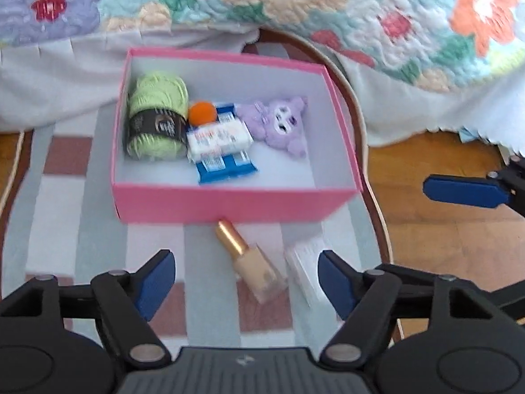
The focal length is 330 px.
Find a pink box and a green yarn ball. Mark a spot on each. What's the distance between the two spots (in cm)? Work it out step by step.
Pink box: at (288, 190), depth ≈ 35.4 cm
Green yarn ball: at (156, 89), depth ≈ 41.7 cm
Difference across the image ≈ 20.7 cm
Depth difference = 41.7 - 35.4 = 6.3 cm
Total distance = sqrt(difference across the image^2 + depth difference^2) = sqrt(20.7^2 + 6.3^2) = 21.6 cm
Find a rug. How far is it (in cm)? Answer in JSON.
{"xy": [65, 230], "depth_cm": 37.2}
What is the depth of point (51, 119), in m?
0.430
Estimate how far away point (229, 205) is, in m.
0.374
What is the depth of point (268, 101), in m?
0.518
